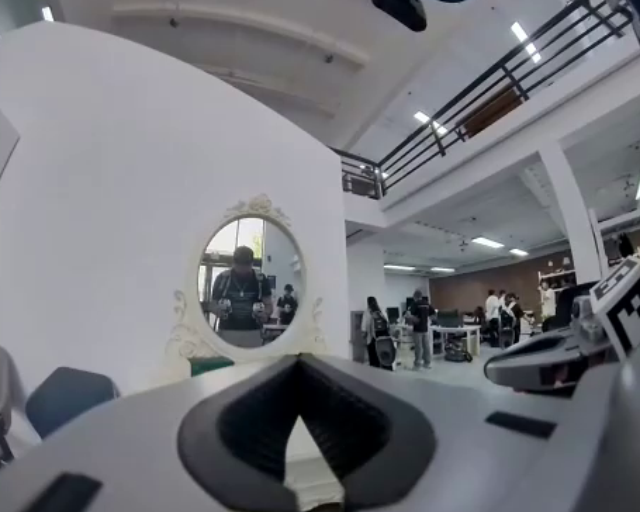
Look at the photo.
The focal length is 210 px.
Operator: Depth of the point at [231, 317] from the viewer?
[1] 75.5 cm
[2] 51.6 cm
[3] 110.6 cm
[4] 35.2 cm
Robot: [1] 75.5 cm
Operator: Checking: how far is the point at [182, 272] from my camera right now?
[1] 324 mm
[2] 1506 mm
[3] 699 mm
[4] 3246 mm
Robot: [3] 699 mm
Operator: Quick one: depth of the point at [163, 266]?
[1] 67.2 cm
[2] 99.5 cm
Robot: [1] 67.2 cm
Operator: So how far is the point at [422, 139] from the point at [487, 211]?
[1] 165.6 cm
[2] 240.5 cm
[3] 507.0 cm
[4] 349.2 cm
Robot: [1] 165.6 cm
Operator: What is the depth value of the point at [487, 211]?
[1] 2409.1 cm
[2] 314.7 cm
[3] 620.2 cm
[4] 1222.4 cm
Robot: [2] 314.7 cm
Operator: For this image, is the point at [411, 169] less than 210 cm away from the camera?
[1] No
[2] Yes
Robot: [1] No
